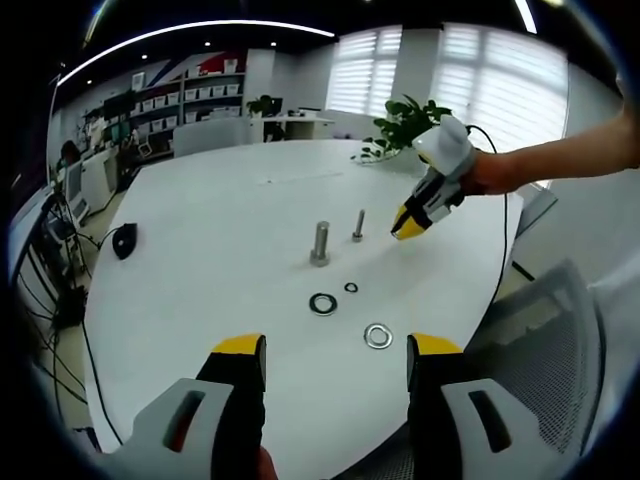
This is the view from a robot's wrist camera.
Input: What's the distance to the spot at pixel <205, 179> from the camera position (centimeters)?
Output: ~55.9 centimeters
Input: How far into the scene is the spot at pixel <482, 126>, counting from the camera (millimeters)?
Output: ~1753 millimeters
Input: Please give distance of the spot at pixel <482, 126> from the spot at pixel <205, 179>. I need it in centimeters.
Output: ~278.4 centimeters
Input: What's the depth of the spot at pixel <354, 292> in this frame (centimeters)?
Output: ~29.0 centimeters
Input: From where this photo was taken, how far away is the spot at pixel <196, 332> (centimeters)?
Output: ~20.0 centimeters
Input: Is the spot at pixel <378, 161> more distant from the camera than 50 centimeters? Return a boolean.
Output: true
